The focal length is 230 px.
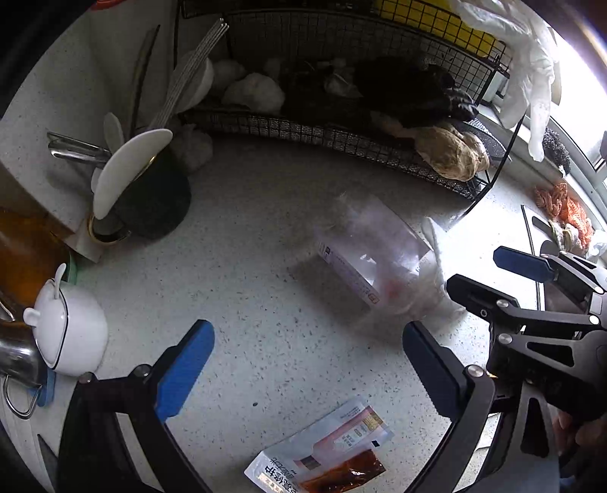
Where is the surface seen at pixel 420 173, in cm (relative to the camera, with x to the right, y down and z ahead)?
(12.8, -9.0, 22.7)

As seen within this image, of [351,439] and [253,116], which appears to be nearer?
[351,439]

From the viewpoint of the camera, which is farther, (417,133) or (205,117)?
(205,117)

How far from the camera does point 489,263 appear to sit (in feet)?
0.714

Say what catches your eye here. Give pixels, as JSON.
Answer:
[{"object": "pale wall", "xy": [76, 76]}]

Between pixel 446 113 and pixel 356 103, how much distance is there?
0.092 metres

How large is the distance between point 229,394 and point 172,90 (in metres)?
0.238

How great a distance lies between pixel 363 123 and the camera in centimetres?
21.4

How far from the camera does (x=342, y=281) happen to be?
7.96 inches

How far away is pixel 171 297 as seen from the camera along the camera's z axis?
0.188 meters

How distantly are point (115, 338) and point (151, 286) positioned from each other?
0.074 m

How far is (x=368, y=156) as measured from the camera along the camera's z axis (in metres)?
0.231

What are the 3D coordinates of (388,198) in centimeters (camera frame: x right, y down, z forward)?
(9.0, -6.1, 24.1)

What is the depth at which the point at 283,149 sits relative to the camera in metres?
0.262

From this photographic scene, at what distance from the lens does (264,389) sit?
0.163 metres

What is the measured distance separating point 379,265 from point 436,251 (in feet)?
0.144

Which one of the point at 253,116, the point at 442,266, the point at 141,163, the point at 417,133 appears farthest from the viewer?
the point at 253,116

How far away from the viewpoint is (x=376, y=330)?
0.186 m
